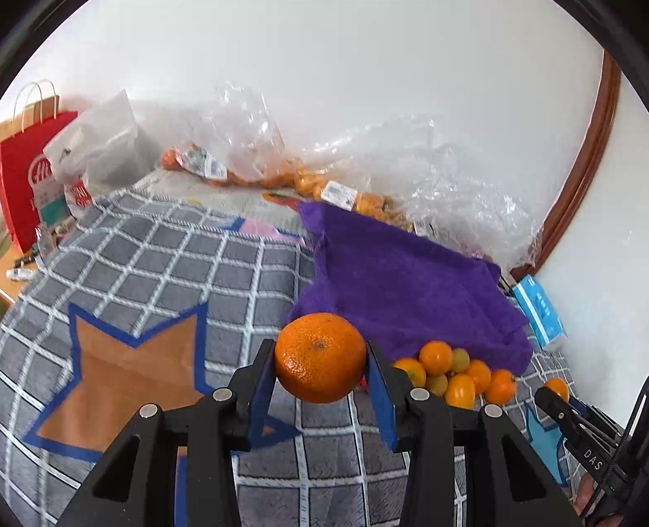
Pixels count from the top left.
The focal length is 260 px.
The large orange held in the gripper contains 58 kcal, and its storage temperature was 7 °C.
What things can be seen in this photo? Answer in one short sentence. There are oranges and smaller citrus fruits, a purple cloth, clear plastic bags, a red paper bag, a checked cloth with star shapes, a blue and white packet and black gripper jaws.
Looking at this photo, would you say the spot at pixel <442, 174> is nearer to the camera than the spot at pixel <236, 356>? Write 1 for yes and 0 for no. 0
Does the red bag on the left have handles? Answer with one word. Yes
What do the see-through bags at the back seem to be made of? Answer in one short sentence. They seem to be made of thin clear plastic.
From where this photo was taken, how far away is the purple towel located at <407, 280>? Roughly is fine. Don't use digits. thirty-three centimetres
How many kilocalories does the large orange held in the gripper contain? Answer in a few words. 58 kcal
